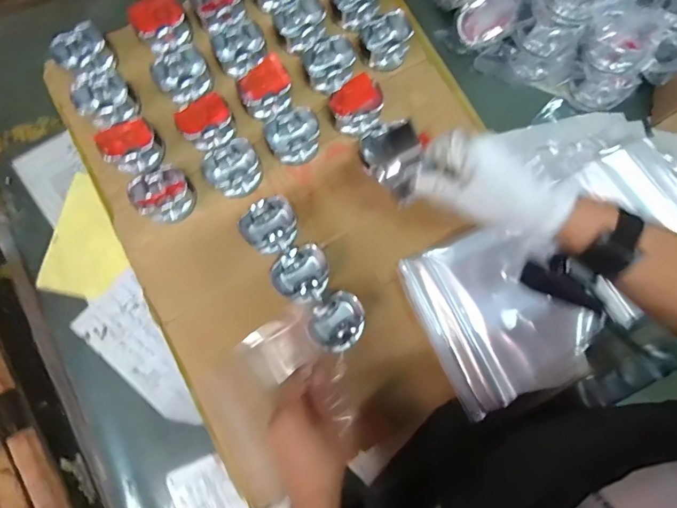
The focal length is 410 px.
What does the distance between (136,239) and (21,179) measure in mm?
182

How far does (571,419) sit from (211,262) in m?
0.499

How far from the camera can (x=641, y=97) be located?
1.869ft

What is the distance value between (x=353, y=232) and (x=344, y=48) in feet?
0.810

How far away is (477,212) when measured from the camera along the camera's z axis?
35.1 centimetres

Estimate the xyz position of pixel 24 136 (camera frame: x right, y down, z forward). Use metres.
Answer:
(-0.424, -0.158, 0.551)

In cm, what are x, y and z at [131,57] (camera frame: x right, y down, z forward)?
(-28.7, -27.2, 56.4)

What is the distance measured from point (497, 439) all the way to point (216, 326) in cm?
38.6

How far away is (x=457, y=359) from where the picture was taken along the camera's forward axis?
1.646 feet

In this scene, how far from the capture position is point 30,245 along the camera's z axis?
528mm

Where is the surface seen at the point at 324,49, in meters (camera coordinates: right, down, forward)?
(-0.018, -0.275, 0.550)

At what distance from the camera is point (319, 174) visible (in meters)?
0.554

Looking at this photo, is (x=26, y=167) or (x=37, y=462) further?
(x=37, y=462)

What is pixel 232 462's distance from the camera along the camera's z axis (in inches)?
18.64

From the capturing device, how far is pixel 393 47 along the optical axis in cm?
55.1

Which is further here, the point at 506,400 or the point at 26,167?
the point at 26,167

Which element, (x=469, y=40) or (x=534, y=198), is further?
(x=469, y=40)

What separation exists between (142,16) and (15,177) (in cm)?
27.5

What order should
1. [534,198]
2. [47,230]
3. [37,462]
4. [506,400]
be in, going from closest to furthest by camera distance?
[534,198], [506,400], [47,230], [37,462]

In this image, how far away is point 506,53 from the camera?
1.798 ft

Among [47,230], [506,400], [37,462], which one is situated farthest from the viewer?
[37,462]

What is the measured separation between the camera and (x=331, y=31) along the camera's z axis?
577mm

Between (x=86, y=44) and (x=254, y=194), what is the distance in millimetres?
304
